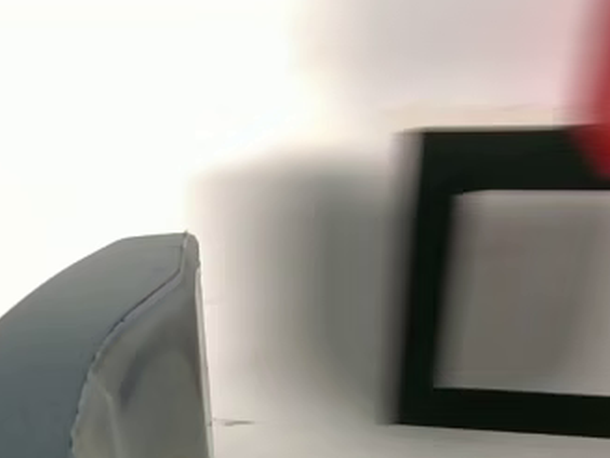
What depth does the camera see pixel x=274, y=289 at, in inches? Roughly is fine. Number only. 9
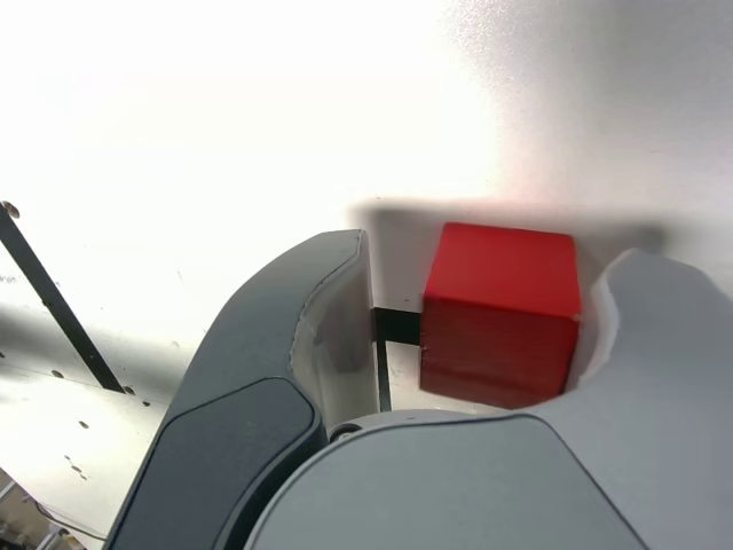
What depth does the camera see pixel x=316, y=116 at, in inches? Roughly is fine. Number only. 5
